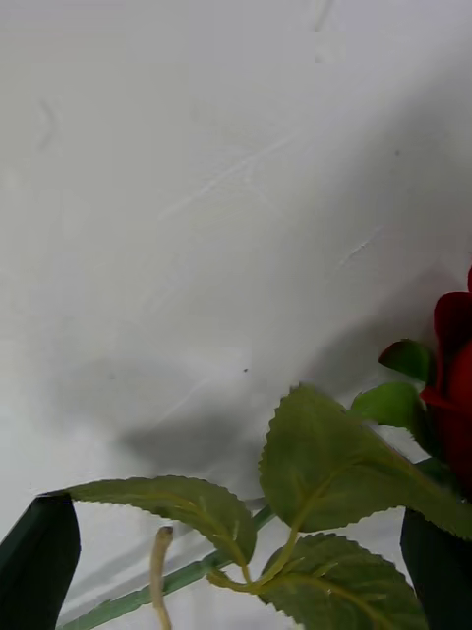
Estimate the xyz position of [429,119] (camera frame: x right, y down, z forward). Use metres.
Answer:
(0.043, -0.043, 0.083)

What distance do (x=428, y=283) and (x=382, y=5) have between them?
0.061 metres

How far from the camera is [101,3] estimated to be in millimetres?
76

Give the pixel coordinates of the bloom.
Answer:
(453, 384)

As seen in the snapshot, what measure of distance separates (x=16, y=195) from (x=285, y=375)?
0.082m

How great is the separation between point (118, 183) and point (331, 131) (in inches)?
1.95

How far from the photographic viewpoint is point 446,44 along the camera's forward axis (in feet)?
0.254

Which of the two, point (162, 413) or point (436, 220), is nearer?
point (436, 220)

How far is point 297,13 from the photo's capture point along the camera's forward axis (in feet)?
0.249

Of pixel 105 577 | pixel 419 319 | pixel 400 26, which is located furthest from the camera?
pixel 105 577

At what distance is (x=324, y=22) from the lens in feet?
0.251

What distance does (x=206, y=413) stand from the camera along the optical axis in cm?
11.4

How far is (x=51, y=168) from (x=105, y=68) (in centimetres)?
2.5

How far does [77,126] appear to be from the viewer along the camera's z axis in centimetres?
8.5

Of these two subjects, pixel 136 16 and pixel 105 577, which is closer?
pixel 136 16

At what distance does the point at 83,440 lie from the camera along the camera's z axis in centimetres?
11.9

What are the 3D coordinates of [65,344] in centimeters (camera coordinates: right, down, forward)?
(-4.6, 0.8, 10.6)

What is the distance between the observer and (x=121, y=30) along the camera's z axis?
0.255 feet
